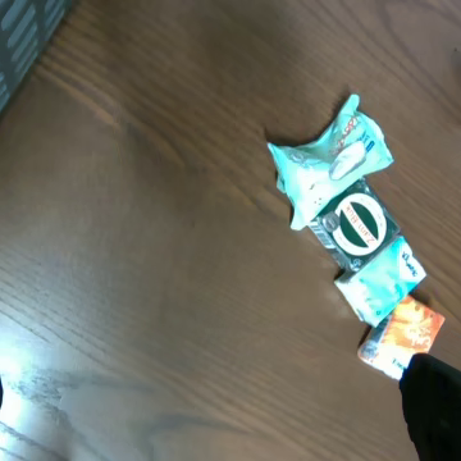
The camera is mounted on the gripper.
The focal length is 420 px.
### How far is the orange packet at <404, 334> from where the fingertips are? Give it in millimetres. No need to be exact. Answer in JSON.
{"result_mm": 350}

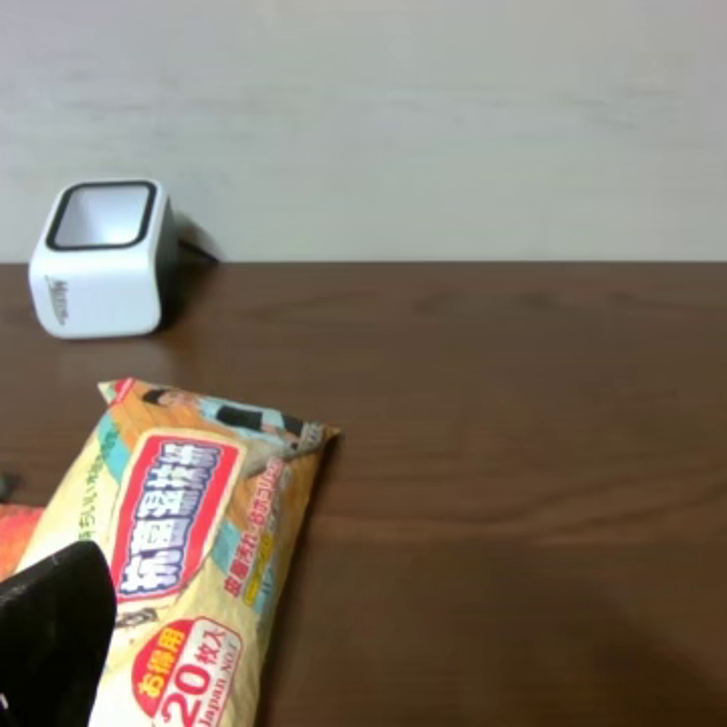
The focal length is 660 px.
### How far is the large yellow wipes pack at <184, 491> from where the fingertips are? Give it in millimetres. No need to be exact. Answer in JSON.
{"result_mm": 208}

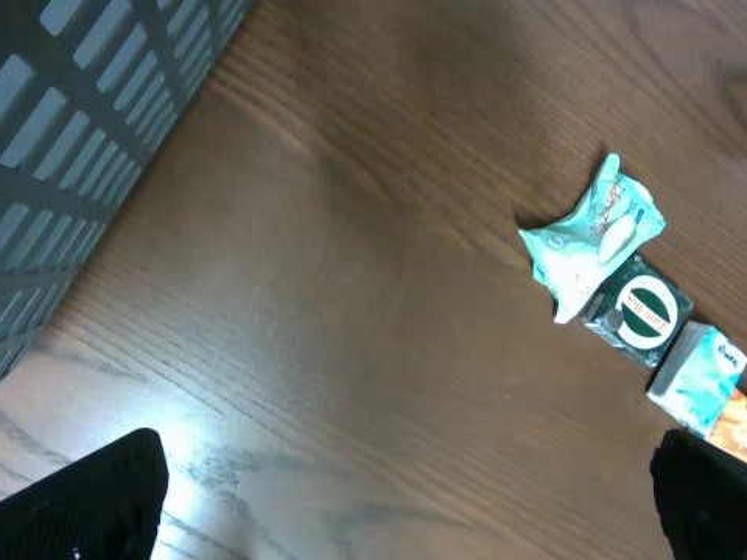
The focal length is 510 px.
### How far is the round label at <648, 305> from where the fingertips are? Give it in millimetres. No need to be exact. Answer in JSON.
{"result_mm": 341}

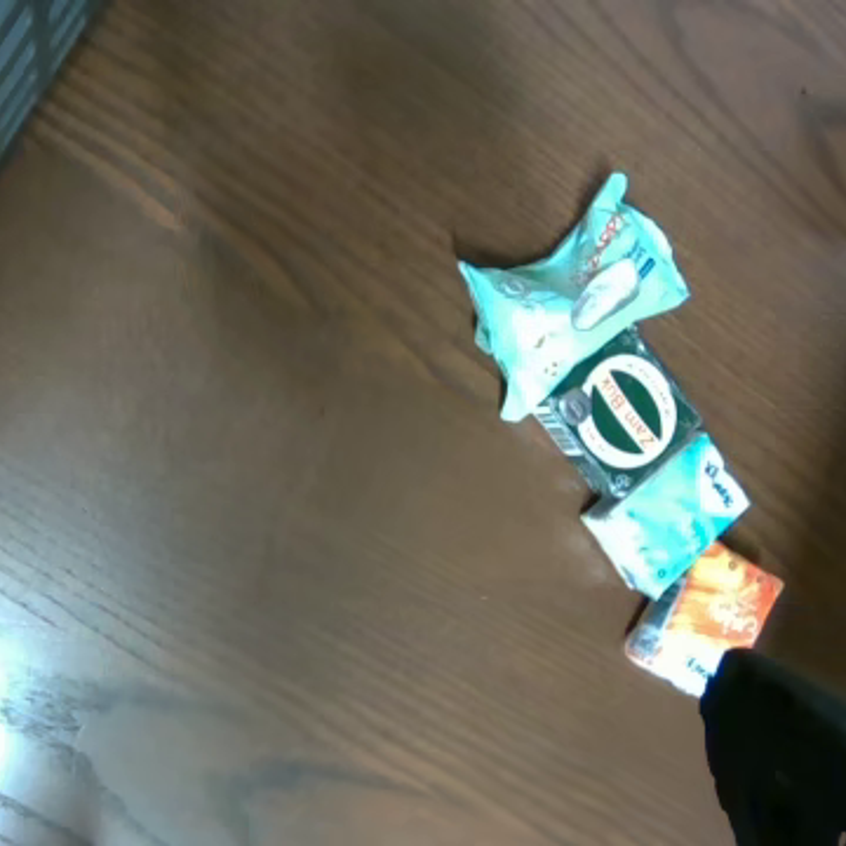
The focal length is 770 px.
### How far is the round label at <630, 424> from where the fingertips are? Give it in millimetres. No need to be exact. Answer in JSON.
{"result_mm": 320}

